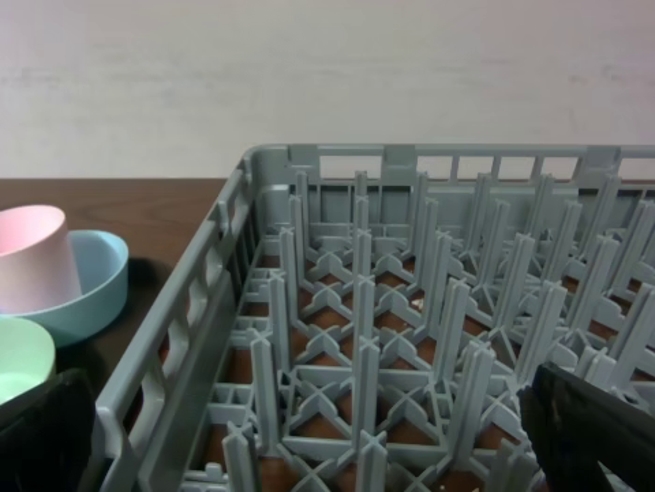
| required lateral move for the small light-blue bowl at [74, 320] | Left |
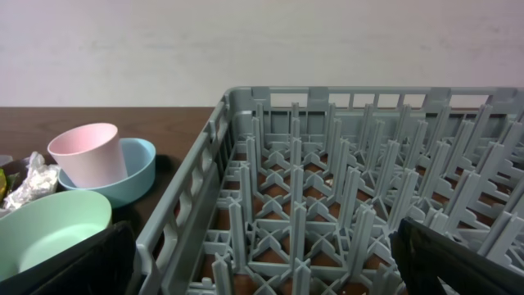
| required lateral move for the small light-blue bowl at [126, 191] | Left |
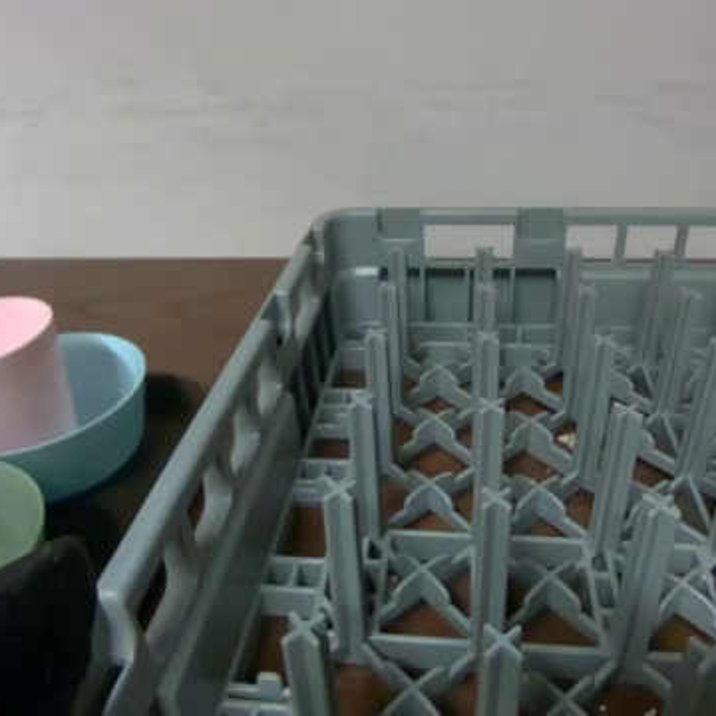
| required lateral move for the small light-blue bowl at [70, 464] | Left |
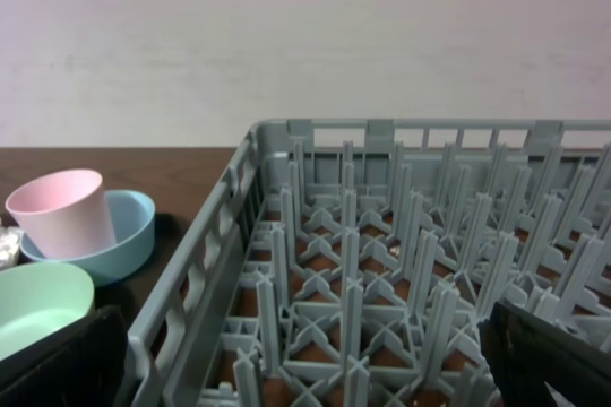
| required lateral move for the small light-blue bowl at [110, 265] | Left |
